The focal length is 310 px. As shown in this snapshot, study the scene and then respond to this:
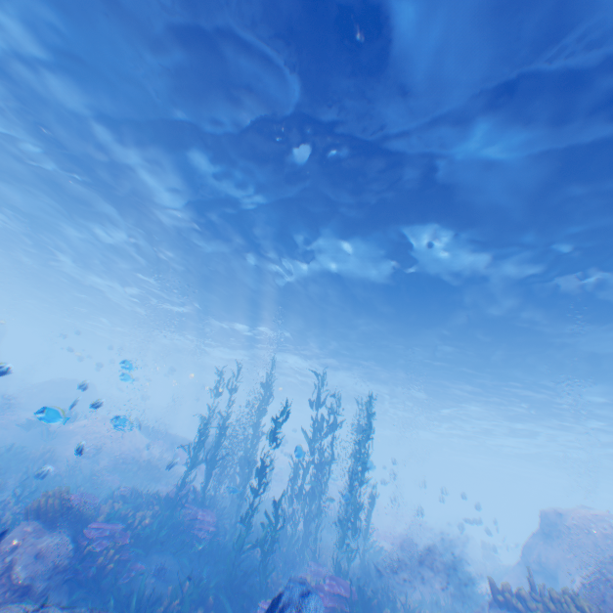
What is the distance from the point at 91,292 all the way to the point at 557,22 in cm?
3368

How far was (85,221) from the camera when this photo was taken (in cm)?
1729

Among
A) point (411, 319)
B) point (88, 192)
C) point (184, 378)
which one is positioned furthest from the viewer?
point (184, 378)

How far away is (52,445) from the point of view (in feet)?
55.9

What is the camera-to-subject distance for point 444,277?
13708 mm

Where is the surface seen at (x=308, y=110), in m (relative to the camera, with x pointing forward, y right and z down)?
(8.72, 0.05, -5.43)

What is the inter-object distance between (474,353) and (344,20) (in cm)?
1856

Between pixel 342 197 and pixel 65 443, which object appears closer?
pixel 342 197

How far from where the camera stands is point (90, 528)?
8588 mm

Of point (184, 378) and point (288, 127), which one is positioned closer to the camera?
point (288, 127)

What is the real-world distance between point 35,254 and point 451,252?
2867 centimetres

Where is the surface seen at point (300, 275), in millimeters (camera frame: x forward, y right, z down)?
(16601, -314, -1652)

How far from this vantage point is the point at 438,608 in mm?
12145

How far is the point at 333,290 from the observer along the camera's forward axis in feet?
56.4

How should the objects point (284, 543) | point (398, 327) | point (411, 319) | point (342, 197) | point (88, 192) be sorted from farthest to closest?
point (398, 327) > point (411, 319) > point (88, 192) > point (284, 543) > point (342, 197)

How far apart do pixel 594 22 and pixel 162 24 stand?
30.4 ft

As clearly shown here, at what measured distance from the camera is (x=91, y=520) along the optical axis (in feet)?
30.3

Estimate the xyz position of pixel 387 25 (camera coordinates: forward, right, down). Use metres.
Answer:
(6.68, 1.72, -5.96)

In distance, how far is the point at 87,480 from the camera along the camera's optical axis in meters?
15.2

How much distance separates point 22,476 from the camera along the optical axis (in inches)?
562

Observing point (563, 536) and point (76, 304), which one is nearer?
point (563, 536)

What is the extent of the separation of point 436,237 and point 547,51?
5.91 meters

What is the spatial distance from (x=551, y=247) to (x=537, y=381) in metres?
14.4
